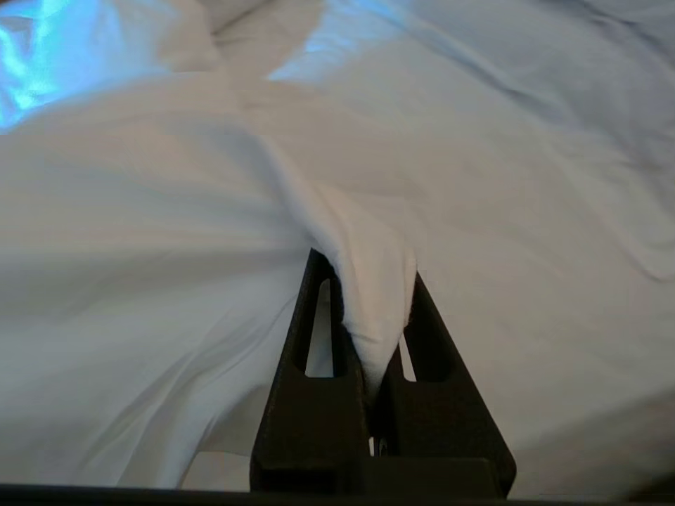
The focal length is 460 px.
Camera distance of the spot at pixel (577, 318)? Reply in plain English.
The spot at pixel (577, 318) appears at a camera distance of 38.3 cm.
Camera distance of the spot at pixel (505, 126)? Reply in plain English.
The spot at pixel (505, 126) appears at a camera distance of 56.6 cm.
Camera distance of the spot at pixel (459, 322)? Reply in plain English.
The spot at pixel (459, 322) appears at a camera distance of 39.3 cm.
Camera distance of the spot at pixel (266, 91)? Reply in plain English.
The spot at pixel (266, 91) appears at a camera distance of 75.7 cm.
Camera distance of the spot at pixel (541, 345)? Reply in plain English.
The spot at pixel (541, 345) appears at a camera distance of 37.4 cm.
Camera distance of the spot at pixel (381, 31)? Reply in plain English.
The spot at pixel (381, 31) appears at a camera distance of 82.1 cm.
